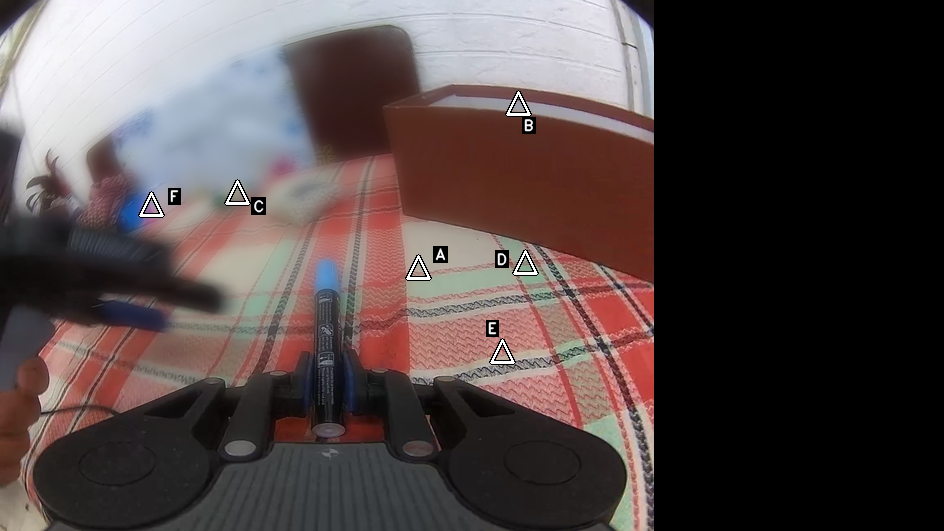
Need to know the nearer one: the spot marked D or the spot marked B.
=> the spot marked D
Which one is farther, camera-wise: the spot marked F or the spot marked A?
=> the spot marked F
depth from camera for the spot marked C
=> about 16.6 inches
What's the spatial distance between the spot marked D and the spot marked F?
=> about 24.9 inches
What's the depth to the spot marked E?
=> about 5.3 inches
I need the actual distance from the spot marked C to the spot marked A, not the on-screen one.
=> about 12.5 inches
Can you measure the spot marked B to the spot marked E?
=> about 12.2 inches
